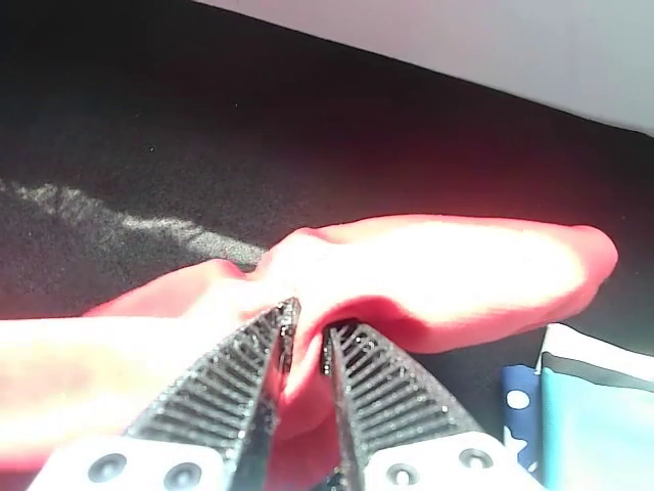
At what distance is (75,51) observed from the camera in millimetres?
381

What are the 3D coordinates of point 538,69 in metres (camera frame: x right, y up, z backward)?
(0.158, 0.125, -0.341)

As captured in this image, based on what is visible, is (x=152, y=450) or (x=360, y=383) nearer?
(x=152, y=450)

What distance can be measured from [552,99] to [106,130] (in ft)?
1.12

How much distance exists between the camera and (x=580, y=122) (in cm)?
35.2

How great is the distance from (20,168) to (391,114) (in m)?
0.28

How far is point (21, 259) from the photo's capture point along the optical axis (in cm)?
31.9

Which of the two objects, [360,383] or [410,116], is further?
[410,116]

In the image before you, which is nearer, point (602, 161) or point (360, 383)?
point (360, 383)

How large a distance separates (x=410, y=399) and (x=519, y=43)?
1.034 ft

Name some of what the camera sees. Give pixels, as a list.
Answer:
- red shirt (439,272)

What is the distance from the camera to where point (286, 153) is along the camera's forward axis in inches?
13.64

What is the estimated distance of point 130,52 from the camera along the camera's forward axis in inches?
14.94

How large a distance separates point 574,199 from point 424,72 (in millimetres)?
149

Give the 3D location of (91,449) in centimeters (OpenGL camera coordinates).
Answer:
(-3.7, -3.4, -7.5)

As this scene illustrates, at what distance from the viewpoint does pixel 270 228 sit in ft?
1.07

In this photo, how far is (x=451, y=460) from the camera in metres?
0.08

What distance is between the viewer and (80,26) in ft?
1.28
